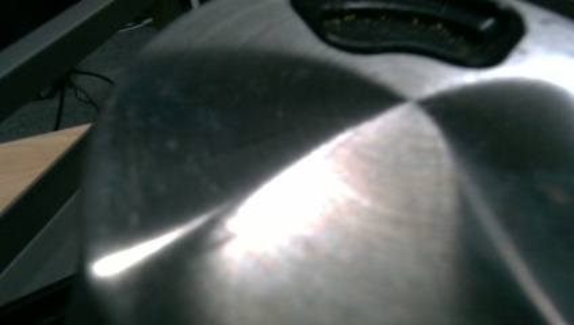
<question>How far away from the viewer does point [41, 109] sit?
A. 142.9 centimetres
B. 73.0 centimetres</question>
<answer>A</answer>
